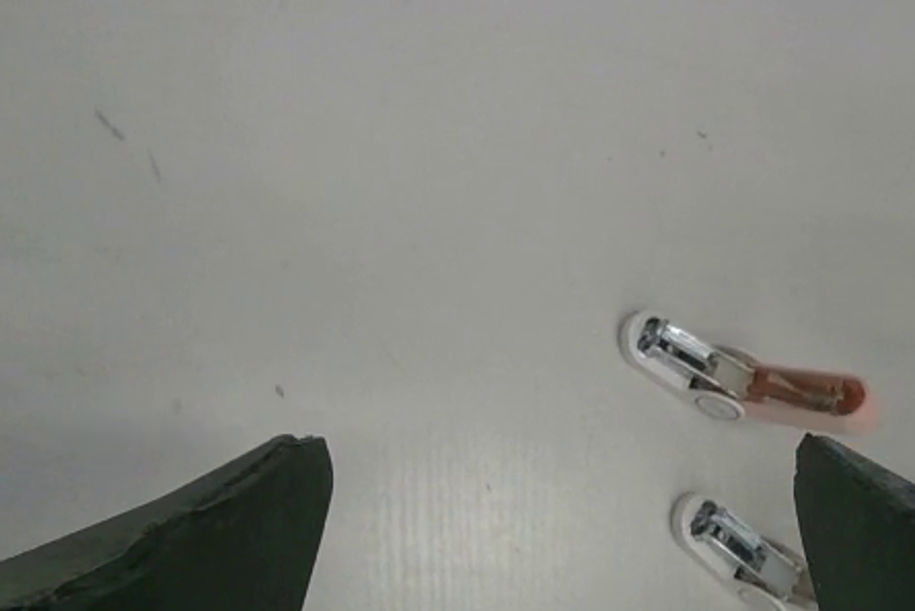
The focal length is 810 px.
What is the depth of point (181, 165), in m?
0.29
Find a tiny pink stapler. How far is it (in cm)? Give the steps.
Position in the image: (726, 383)
Endpoints: (622, 346), (873, 426)
Size in the image = sqrt((873 - 622)**2 + (426 - 346)**2) = 263 px
Actual size ~ 10.9 cm
Distance from the camera = focal length * actual size / size in the image = 810 * 10.9 / 263 = 33.6 cm
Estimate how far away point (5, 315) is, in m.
0.26
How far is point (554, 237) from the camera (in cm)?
35.6
